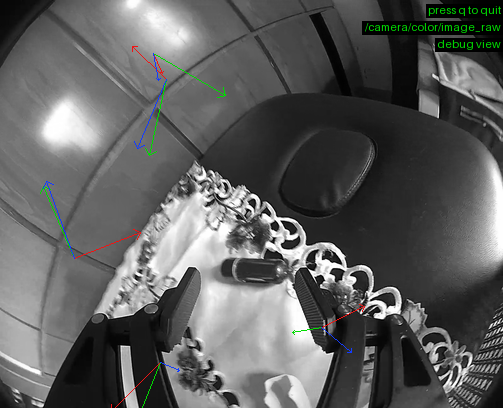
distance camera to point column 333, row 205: 19.9 cm
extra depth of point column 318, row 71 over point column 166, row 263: 28.8 cm
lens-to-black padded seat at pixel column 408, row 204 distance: 14.6 cm
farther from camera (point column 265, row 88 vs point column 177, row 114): point column 265, row 88
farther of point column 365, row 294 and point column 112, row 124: point column 112, row 124
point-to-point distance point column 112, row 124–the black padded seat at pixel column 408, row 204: 49.9 cm
